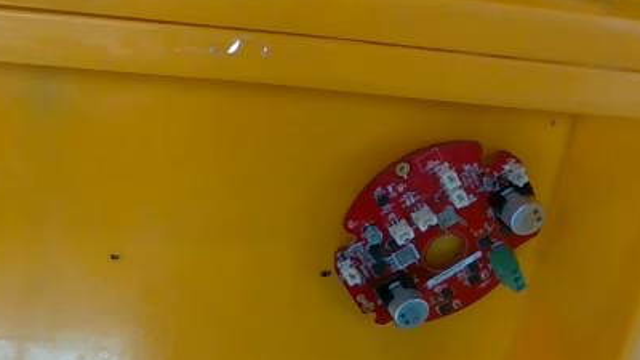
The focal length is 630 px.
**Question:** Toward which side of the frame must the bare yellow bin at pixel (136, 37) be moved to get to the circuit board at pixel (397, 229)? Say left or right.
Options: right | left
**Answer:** right

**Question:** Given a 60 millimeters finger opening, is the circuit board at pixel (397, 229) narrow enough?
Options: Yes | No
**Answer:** No

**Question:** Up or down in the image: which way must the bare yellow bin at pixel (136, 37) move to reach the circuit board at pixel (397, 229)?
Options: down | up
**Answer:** down

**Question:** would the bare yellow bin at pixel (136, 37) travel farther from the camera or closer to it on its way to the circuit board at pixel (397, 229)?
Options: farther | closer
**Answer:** farther

